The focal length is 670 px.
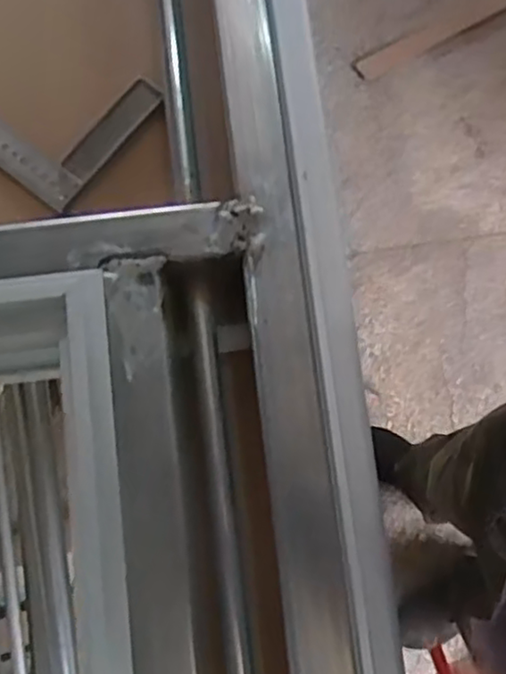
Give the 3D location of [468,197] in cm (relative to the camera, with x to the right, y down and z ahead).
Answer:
(48.5, -30.6, 153.0)

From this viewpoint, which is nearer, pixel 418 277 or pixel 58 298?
pixel 58 298

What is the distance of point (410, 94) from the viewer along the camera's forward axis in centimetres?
162.1

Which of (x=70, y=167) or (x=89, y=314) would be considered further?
(x=70, y=167)

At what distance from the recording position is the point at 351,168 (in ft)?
5.072

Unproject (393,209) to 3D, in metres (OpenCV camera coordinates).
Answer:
(0.314, -0.275, 1.522)

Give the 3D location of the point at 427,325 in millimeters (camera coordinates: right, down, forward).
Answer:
(380, -19, 1452)

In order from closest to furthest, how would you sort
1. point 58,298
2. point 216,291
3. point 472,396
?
point 58,298 → point 216,291 → point 472,396

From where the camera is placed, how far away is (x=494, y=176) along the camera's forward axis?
1.540 meters

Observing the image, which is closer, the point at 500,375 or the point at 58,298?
the point at 58,298

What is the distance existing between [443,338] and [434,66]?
0.666 m

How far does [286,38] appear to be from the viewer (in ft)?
1.684

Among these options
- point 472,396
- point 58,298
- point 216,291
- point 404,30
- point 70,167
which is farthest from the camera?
point 404,30

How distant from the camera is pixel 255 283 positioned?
43.2 cm

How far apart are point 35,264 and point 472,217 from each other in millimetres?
1263

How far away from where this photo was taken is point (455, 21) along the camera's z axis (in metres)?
1.691

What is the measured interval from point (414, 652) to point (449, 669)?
3.066ft

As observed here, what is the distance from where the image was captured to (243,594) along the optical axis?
0.435m

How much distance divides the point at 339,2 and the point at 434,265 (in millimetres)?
719

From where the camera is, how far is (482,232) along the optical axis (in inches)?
58.98

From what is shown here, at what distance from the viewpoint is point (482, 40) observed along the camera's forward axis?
5.465 feet

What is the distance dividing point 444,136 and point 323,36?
1.283ft

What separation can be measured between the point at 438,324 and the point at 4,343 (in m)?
1.155
